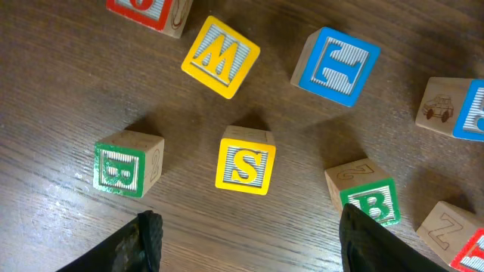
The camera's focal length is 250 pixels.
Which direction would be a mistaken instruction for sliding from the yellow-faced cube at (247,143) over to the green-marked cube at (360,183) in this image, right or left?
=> left
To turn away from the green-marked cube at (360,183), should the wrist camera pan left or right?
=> left
